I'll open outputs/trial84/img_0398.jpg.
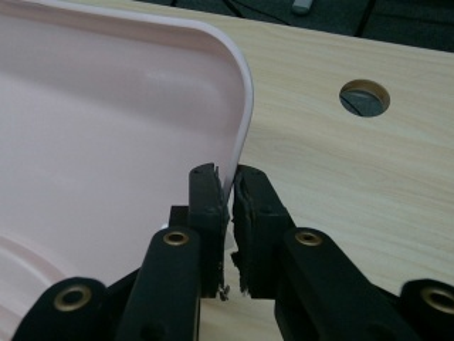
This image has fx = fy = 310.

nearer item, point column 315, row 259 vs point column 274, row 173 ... Point column 315, row 259.
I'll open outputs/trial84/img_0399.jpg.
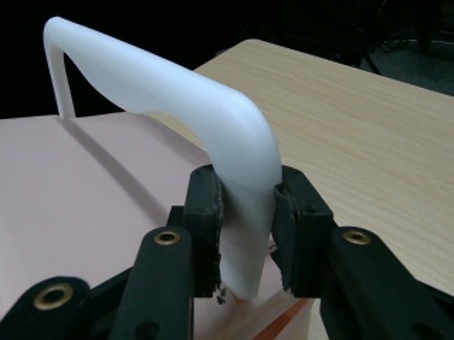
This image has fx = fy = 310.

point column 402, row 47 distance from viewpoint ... 1.68 metres.
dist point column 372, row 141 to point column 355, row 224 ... 0.14 metres.
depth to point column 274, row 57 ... 0.62 metres.
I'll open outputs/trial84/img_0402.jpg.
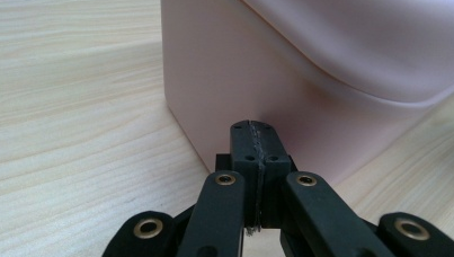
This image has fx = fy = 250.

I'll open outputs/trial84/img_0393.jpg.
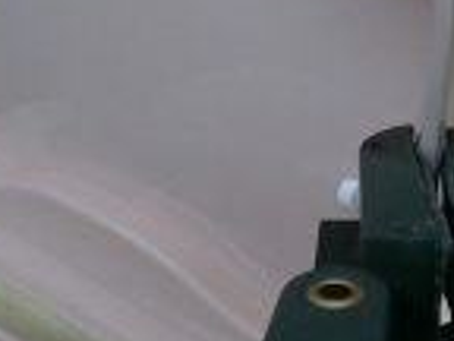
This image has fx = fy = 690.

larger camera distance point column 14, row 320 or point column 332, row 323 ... Point column 14, row 320.
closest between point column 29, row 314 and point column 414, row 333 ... Point column 414, row 333.
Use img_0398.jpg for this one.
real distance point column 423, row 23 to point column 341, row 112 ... 1.19 metres.
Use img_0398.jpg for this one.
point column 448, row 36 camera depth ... 1.19 metres.
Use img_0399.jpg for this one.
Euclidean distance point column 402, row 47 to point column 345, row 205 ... 1.70 metres.
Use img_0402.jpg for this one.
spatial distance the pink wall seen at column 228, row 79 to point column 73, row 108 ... 0.16 metres.
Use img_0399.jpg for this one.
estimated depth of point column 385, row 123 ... 0.44 metres.
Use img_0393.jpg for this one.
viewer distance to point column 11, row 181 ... 0.25 metres.
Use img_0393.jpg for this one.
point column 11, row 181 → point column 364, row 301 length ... 0.20 metres.
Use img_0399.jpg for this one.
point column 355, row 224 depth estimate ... 0.34 metres.
